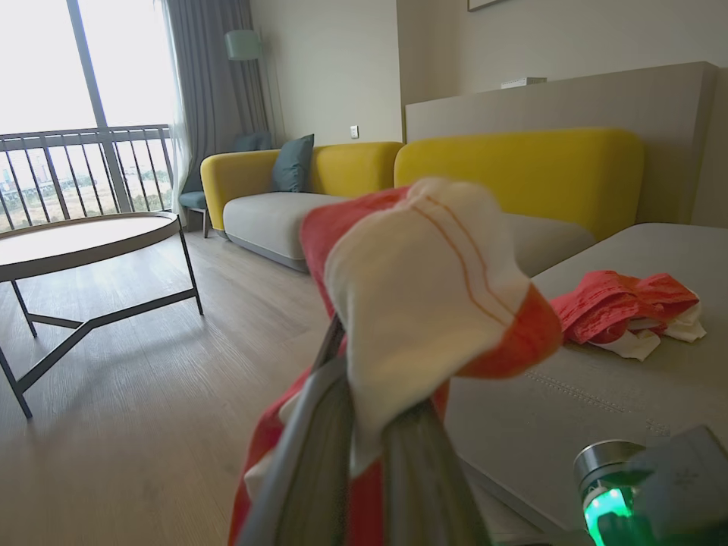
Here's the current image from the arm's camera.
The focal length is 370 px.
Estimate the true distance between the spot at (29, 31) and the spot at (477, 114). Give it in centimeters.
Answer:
Approximately 309.1 cm.
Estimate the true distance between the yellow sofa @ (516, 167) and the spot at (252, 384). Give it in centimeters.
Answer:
Approximately 123.6 cm.
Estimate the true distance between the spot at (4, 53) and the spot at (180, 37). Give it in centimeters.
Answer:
Approximately 114.1 cm.
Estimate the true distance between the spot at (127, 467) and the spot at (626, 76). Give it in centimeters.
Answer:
Approximately 195.0 cm.
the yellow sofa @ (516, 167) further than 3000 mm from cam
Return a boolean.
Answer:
false
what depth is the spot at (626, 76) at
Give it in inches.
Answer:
It's 49.9 in away.
